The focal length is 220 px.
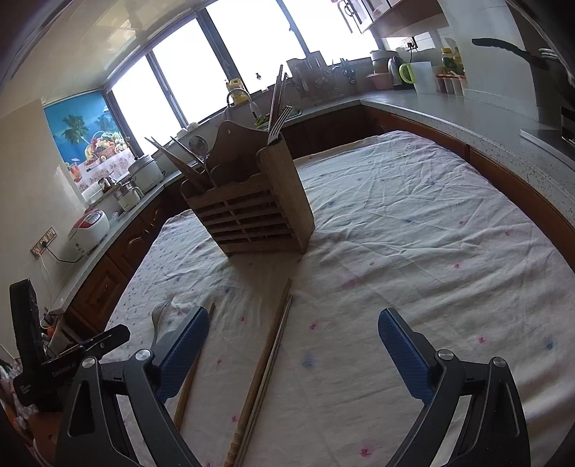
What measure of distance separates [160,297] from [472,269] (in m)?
0.454

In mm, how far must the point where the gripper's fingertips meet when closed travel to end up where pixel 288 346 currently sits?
84

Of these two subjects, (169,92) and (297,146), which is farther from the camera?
(169,92)

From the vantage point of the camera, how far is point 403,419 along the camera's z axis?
0.104 metres

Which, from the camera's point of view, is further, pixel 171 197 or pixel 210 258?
pixel 171 197

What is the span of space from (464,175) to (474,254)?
17.1cm

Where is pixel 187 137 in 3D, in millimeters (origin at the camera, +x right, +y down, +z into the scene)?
(-966, -1009, 1694)

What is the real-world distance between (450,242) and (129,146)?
2.733 metres

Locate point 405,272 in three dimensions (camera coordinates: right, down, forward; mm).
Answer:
(112, 26, 200)

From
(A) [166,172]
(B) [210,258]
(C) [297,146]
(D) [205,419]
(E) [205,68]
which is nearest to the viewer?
(D) [205,419]

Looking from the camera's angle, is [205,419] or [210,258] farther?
[210,258]

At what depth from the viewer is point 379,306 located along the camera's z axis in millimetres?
186

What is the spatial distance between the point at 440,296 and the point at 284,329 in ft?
0.496

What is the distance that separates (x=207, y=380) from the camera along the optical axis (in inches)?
7.40

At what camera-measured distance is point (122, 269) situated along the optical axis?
94.5cm

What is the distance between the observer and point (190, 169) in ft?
0.923

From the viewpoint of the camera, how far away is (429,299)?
166 mm

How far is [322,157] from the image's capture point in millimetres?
523

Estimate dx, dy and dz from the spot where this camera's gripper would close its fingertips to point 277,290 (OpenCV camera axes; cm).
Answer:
(-1.8, 1.4, 12.3)

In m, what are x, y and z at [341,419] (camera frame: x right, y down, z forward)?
(0.036, 0.127, 0.123)

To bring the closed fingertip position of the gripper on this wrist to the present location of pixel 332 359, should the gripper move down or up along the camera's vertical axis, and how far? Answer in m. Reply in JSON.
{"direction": "down", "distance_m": 0.057}

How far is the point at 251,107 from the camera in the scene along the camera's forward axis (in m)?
1.406

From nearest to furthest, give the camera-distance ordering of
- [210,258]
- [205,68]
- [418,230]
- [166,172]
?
[418,230] → [210,258] → [205,68] → [166,172]

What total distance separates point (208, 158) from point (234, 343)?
26.0 centimetres

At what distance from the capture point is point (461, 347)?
12.1 centimetres

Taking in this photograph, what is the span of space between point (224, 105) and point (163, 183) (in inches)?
36.37

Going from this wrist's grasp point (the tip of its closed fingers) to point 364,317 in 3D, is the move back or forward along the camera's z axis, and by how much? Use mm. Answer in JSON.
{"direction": "forward", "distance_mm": 55}
